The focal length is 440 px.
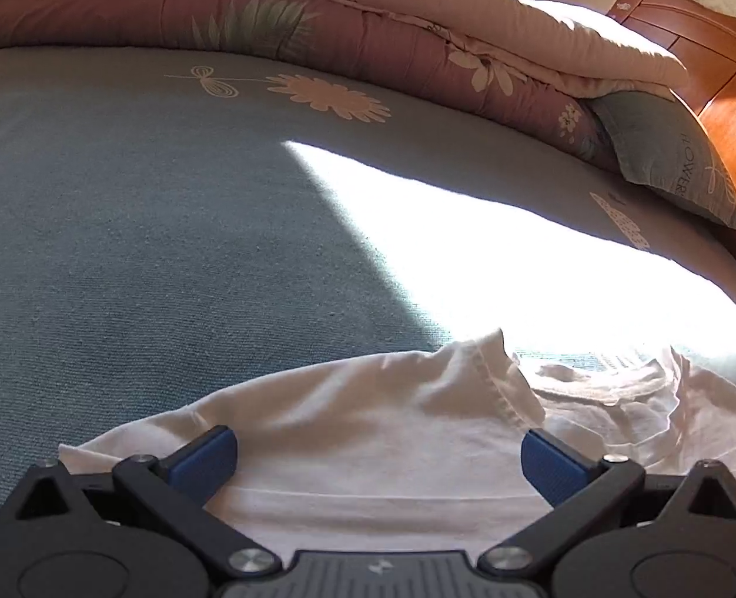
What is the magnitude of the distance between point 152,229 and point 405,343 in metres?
0.144

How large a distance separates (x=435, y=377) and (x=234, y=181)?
6.98 inches

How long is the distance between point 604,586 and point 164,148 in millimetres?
327

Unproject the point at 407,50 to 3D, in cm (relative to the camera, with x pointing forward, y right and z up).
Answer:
(56.6, 5.5, 36.5)

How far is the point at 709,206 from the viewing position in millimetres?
662

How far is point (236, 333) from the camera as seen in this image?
0.180 meters

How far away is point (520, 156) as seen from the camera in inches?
21.43

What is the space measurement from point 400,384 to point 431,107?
51.0cm

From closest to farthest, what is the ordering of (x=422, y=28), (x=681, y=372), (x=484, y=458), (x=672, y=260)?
(x=484, y=458) < (x=681, y=372) < (x=672, y=260) < (x=422, y=28)

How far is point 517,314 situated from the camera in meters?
0.257

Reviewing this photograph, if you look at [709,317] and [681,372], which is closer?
[681,372]

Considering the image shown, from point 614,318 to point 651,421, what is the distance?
99 millimetres

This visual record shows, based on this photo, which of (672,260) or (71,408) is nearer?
(71,408)

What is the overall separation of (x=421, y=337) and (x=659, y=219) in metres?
0.617

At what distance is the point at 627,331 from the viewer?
0.290 meters

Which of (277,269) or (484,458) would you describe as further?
(277,269)

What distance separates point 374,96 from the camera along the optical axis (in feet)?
1.730

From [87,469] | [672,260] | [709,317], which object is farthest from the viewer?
[672,260]

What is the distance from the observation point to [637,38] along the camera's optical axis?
0.659 metres

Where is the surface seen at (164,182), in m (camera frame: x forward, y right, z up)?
(0.245, -0.126, 0.074)

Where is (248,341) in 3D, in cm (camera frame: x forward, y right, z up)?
(17.9, -5.0, -1.8)

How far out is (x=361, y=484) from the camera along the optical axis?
5.80 inches

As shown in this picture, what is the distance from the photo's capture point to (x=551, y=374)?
0.739 feet
